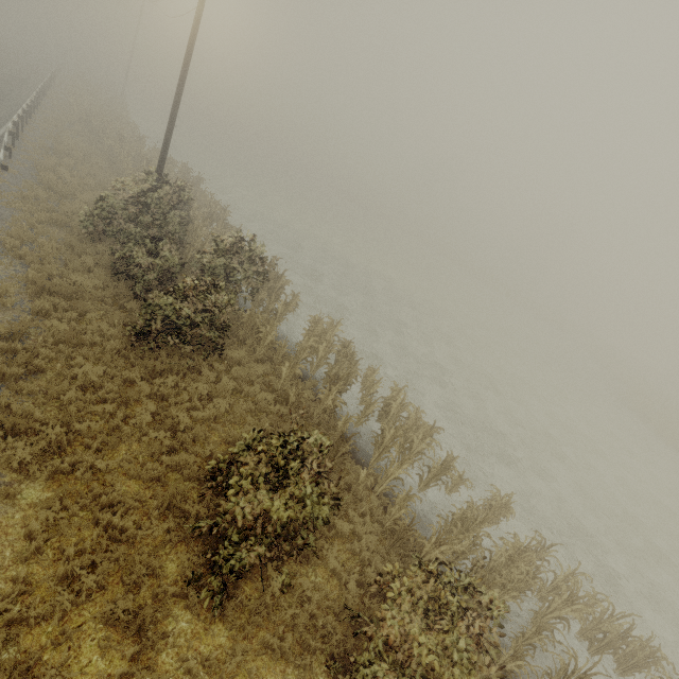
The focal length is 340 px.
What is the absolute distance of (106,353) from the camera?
916 centimetres

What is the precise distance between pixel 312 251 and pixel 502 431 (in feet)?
66.2

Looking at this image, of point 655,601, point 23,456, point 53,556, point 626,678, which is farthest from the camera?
point 655,601

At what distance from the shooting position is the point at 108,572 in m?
5.88

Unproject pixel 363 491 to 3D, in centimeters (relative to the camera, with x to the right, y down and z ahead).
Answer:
(66, 419, 934)

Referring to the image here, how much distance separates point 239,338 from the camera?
43.7ft

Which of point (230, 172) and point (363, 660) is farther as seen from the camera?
point (230, 172)

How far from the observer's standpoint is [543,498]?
1446cm

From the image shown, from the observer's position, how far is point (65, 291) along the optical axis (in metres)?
10.7

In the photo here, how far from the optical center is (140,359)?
10.4 m

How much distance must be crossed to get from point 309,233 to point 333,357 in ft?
72.5

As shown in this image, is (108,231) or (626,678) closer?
(626,678)

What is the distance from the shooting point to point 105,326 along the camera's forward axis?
1020 cm

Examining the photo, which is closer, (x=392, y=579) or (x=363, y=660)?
(x=363, y=660)

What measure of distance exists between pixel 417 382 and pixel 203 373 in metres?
11.3

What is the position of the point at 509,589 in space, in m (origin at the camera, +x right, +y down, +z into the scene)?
(4.07, 5.97, 8.11)

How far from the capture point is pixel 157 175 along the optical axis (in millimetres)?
14062

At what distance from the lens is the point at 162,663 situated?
5391 mm

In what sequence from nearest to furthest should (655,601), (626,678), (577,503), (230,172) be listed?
1. (626,678)
2. (655,601)
3. (577,503)
4. (230,172)

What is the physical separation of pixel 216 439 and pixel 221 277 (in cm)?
677
